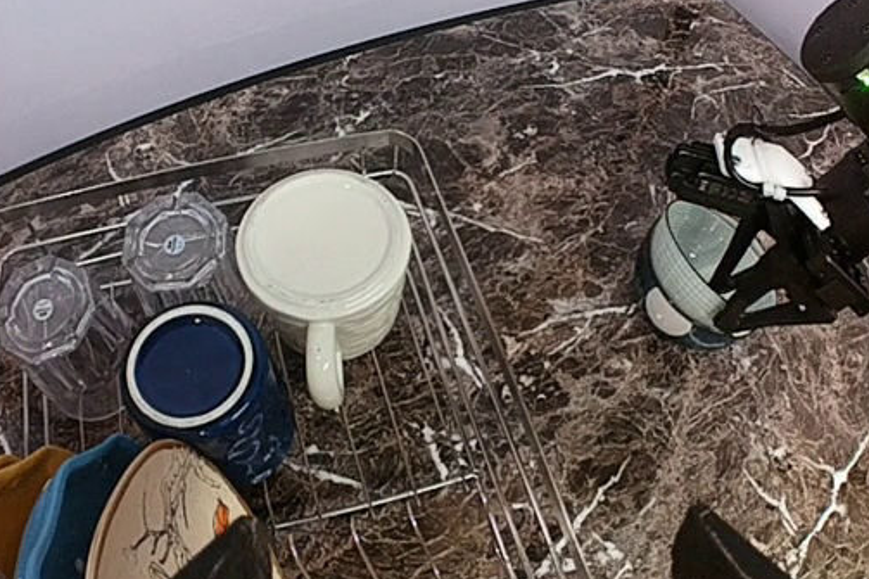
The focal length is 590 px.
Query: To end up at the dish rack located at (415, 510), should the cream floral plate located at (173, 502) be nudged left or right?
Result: Right.
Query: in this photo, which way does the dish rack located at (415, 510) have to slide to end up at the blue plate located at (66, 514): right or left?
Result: Left.
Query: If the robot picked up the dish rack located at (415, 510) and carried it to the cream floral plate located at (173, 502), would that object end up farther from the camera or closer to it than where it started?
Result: Closer.
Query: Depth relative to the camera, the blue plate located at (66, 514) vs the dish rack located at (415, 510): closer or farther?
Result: Closer.
